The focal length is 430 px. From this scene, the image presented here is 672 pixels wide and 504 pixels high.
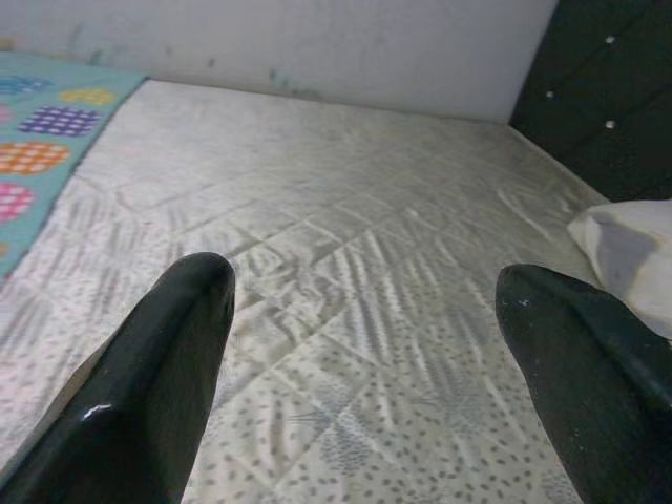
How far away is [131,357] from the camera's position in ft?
0.204

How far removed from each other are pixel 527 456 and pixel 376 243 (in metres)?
0.392

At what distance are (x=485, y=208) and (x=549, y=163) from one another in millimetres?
439

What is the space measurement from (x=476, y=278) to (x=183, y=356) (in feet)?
2.252

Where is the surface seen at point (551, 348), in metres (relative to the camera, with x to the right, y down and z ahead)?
(0.039, 0.018, 0.078)

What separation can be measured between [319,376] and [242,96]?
0.964 metres

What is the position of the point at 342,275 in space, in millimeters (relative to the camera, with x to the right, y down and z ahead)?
(5, 36, 649)

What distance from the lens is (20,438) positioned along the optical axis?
1.255 feet

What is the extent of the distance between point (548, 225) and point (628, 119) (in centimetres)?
38.1

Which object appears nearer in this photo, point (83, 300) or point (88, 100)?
point (83, 300)

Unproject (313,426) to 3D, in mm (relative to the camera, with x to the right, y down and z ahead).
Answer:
(-27, 182, 441)

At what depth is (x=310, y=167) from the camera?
3.027 feet

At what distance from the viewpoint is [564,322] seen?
7.4 cm

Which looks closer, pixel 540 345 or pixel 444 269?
pixel 540 345

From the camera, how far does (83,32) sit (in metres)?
1.121

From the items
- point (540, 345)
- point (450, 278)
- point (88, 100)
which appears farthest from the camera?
point (88, 100)

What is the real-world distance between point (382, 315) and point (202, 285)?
20.64 inches

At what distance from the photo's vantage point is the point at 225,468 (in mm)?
392

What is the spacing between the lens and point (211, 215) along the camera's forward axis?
28.02 inches

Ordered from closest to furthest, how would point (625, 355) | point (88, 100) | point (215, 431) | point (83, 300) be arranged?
point (625, 355) < point (215, 431) < point (83, 300) < point (88, 100)

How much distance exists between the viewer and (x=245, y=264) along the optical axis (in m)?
0.631

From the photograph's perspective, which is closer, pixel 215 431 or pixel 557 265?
pixel 215 431

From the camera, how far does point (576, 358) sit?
0.070 m
